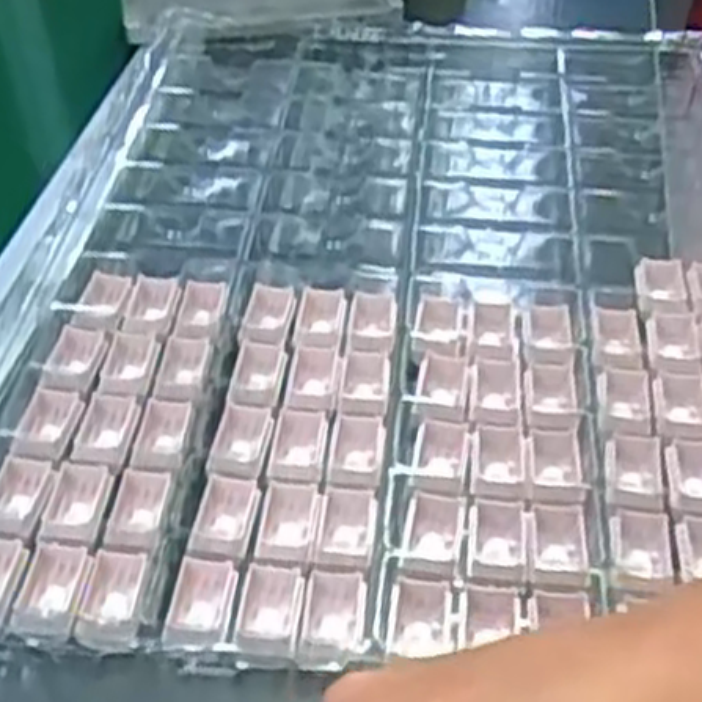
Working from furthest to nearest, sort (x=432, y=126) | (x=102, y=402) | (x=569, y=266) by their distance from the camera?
(x=432, y=126) → (x=569, y=266) → (x=102, y=402)

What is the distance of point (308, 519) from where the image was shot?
458 mm

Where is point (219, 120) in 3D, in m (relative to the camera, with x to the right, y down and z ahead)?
(-0.080, -0.140, 0.722)

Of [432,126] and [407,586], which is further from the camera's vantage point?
[432,126]

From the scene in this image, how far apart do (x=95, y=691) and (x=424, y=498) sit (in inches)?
5.67

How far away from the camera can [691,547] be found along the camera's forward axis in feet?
1.48

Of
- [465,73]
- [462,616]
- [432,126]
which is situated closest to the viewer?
[462,616]

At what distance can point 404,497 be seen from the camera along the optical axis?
0.46 meters

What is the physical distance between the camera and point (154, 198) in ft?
2.10

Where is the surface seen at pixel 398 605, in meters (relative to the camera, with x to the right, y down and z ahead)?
(0.017, 0.092, 0.427)

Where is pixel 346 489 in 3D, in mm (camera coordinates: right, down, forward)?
(-2, 54, 462)

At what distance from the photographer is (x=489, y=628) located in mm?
423

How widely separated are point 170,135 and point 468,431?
284mm

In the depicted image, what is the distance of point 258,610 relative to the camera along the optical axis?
1.387 ft

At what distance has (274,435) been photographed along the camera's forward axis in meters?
0.50

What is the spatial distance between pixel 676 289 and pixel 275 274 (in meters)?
0.19

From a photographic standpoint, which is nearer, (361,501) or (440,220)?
(361,501)

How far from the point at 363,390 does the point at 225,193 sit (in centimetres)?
18.1

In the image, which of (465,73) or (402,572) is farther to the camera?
(465,73)

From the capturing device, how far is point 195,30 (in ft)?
2.57

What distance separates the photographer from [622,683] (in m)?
0.25

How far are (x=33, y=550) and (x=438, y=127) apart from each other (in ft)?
1.24

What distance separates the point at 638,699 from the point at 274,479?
0.24 metres
